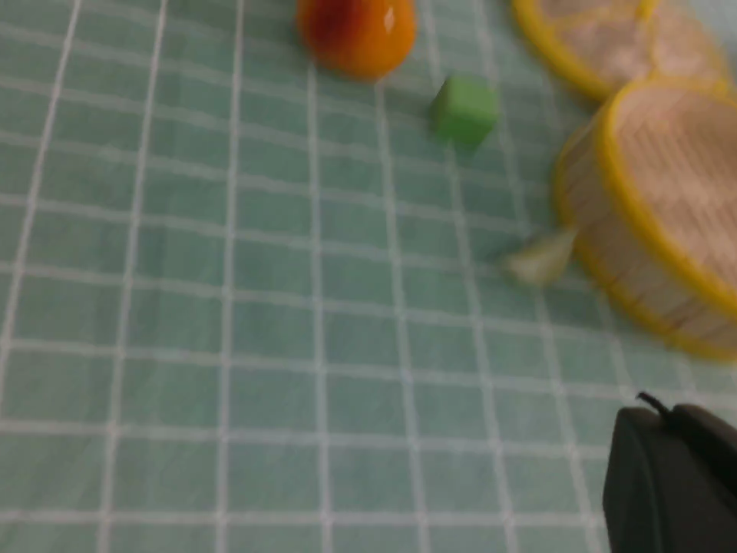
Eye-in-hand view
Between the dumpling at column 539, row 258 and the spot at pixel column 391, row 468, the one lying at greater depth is the dumpling at column 539, row 258.
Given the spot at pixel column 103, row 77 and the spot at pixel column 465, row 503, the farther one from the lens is the spot at pixel column 103, row 77.
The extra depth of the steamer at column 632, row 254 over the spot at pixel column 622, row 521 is 0.324 m.
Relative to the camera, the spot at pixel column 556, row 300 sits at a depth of 0.455 m.
